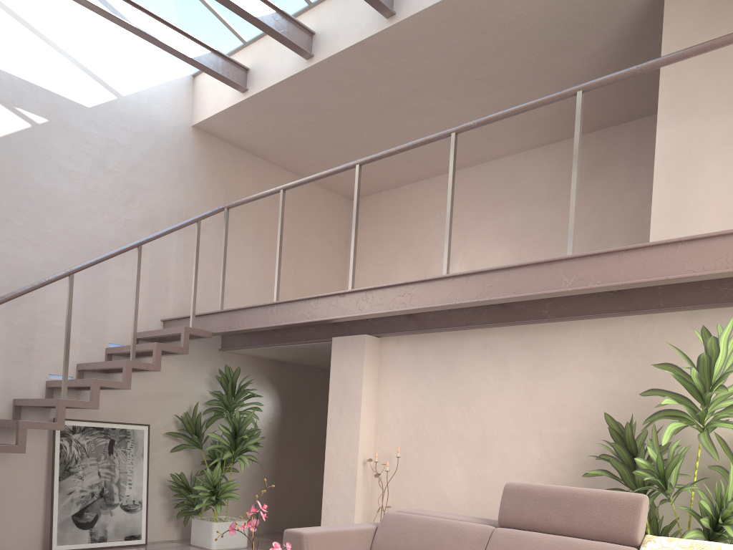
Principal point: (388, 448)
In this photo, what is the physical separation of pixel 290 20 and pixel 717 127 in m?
3.45

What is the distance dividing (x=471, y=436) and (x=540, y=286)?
1435 millimetres

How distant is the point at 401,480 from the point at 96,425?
9.49 ft

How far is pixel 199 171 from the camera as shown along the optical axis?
22.1 ft

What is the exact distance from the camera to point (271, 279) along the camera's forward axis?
752 cm

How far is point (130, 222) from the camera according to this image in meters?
6.22

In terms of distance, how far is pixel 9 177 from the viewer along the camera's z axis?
5.42 metres

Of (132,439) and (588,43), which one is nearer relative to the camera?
(588,43)

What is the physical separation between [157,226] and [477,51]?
3399 mm

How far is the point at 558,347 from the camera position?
445cm

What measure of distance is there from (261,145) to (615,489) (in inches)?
215

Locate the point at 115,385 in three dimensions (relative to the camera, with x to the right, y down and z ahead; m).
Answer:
(-2.21, -0.51, 5.24)

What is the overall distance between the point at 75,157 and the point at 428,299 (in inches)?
149

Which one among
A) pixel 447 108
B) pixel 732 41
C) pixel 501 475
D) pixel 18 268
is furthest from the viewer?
pixel 447 108

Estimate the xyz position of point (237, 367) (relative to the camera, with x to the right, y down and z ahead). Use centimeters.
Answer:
(-168, -90, 722)

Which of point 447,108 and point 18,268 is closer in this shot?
point 18,268

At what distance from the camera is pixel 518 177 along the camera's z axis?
6.80 m

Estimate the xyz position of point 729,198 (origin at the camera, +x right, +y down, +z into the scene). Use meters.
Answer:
(2.03, -1.49, 3.87)

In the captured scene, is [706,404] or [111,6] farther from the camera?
[111,6]

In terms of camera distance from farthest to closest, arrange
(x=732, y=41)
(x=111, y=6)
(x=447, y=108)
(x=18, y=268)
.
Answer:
(x=447, y=108), (x=18, y=268), (x=111, y=6), (x=732, y=41)

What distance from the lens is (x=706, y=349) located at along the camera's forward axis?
311cm

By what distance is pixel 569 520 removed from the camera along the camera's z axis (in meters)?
3.35

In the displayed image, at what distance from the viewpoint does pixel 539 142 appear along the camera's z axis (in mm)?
6557
